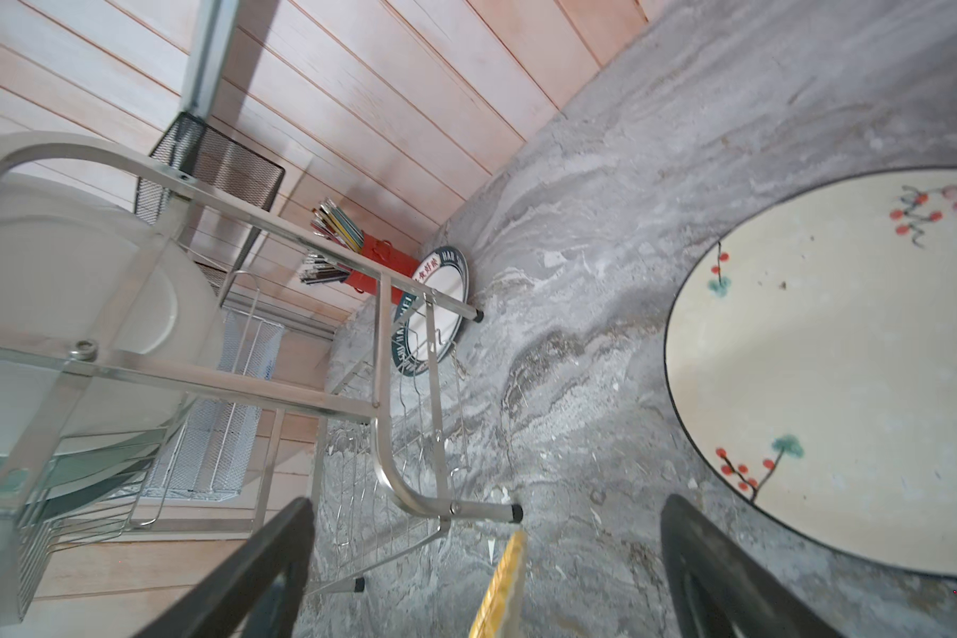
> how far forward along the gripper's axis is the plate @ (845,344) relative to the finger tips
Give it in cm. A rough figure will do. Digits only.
12
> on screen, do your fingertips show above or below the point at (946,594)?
above
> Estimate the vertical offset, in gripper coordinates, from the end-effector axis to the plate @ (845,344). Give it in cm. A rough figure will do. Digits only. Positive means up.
-2
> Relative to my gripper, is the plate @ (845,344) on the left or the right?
right
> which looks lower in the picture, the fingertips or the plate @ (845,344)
the fingertips
